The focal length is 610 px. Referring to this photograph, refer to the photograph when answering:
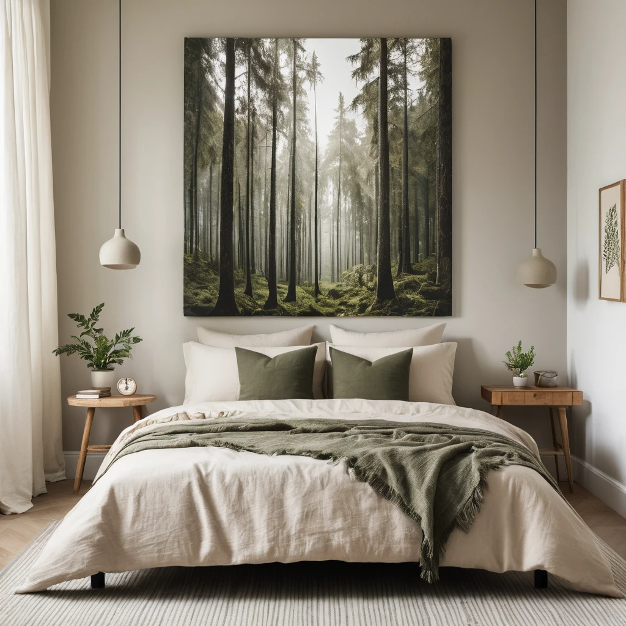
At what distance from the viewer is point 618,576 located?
2.74 metres

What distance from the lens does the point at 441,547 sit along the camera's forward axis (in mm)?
2432

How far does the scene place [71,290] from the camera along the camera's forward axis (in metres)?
4.49

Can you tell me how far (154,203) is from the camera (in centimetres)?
449

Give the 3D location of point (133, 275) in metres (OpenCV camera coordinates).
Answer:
(-1.31, -0.28, 4.50)

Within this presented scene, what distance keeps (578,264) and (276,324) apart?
220 cm

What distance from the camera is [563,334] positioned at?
4.52 metres

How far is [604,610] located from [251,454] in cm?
153

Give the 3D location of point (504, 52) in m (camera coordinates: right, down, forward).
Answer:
(1.39, -1.90, 4.48)

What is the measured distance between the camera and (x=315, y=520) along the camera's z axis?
2479mm

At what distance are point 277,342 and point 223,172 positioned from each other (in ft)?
4.26

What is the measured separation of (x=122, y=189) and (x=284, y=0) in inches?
71.4

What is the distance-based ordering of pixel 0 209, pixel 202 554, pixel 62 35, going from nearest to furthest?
pixel 202 554 → pixel 0 209 → pixel 62 35

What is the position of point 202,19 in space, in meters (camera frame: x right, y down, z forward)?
(-0.81, -2.14, 4.48)

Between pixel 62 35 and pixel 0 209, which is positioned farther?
pixel 62 35

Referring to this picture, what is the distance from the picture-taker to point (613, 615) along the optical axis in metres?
2.36

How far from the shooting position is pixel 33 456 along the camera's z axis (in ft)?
13.3

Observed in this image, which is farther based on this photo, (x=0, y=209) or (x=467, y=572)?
(x=0, y=209)

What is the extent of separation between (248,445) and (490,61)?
339 centimetres

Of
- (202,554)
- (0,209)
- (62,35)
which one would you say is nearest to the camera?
(202,554)

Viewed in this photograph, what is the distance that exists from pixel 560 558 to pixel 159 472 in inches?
64.6

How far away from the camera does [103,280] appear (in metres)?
4.48
